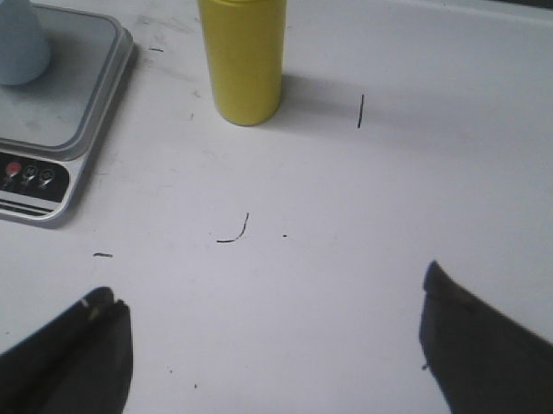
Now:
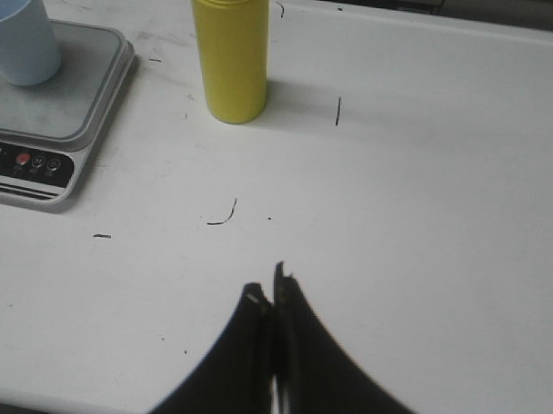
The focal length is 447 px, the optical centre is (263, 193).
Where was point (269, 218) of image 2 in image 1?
[284, 235]
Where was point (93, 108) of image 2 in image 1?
[89, 111]
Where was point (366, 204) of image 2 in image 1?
[390, 219]
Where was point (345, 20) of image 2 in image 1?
[368, 2]
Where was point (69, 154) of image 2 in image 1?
[64, 164]
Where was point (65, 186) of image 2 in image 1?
[60, 201]
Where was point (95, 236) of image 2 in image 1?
[95, 255]
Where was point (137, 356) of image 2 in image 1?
[143, 392]
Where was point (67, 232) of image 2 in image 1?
[64, 251]
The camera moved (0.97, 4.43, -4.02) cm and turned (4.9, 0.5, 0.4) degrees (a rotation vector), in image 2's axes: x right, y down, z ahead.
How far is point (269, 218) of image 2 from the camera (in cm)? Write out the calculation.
In image 1: (284, 235)
Lens distortion: small
With the camera's turn undone = (284, 235) rotated by (-4.9, -0.5, -0.4) degrees = (281, 274)
Disparity in y = 274 - 218 = 56 px
Pixels from centre = 274 - 193 = 81 px
Depth = (focal length · move down - pixels from centre · move ahead) / disparity = (447 · 4.43 - 81 · (-4.02)) / 56 = (1980.21 - (-325.62)) / 56 = 2305.83 / 56 = 41.2 cm
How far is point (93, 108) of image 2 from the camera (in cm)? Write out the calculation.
In image 1: (89, 111)
Lens distortion: small
With the camera's turn undone = (89, 111) rotated by (-4.9, -0.5, -0.4) degrees = (86, 151)
Disparity in y = 151 - 108 = 43 px
Pixels from centre = 151 - 193 = -42 px
Depth = (focal length · move down - pixels from centre · move ahead) / disparity = (447 · 4.43 - (-42) · (-4.02)) / 43 = (1980.21 - 168.84) / 43 = 1811.37 / 43 = 42.1 cm
